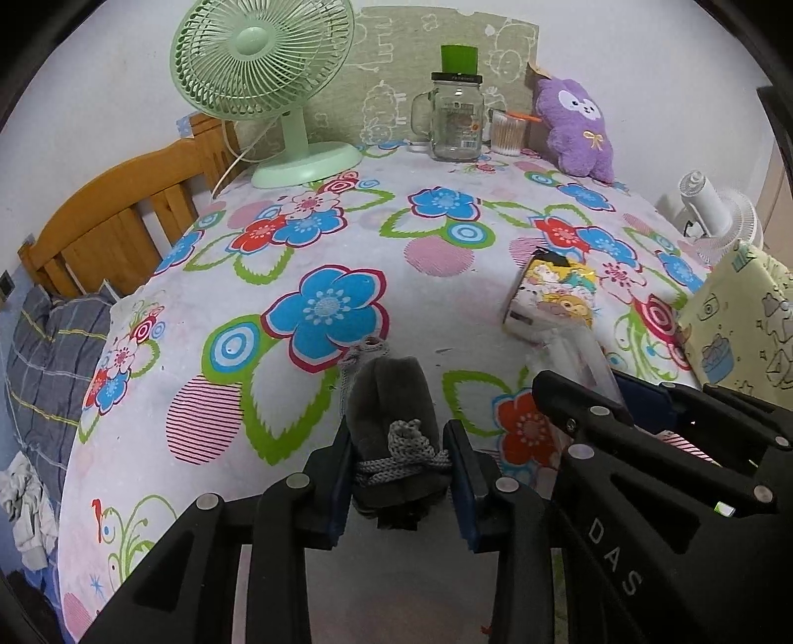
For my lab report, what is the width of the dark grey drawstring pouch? ~2.7 centimetres.
